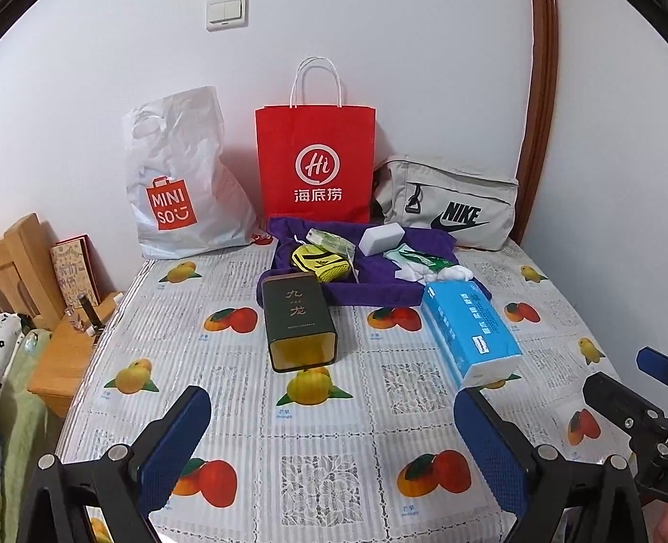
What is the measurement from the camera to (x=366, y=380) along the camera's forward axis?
347mm

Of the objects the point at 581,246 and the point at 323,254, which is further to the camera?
the point at 581,246

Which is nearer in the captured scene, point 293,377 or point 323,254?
point 293,377

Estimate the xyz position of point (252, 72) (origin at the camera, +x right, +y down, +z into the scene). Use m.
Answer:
(-0.174, -0.444, 0.527)

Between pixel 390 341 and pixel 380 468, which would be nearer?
pixel 380 468

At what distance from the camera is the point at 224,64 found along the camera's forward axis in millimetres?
503

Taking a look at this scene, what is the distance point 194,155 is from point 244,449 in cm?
44.9

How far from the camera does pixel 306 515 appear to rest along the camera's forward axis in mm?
208

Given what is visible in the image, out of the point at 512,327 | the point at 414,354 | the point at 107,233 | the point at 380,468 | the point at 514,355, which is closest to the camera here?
the point at 380,468

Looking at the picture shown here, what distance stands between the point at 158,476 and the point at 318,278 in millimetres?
388

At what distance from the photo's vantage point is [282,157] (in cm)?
54.4

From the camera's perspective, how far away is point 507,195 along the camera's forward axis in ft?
2.00

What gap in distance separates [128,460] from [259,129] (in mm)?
561

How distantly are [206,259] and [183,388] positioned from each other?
0.30 m

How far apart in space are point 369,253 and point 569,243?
566mm

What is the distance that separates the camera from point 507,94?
1.990 feet

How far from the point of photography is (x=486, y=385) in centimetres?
33.8

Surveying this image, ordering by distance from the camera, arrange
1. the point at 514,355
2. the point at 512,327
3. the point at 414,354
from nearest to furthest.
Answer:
the point at 514,355 → the point at 414,354 → the point at 512,327

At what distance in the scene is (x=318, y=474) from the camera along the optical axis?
24.5 cm

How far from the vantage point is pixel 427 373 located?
14.11 inches

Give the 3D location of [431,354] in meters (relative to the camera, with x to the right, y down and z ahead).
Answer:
(0.136, 0.113, 0.385)

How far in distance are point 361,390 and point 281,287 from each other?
0.555 feet

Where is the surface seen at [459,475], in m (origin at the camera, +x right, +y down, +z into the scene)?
(0.136, 0.212, 0.238)
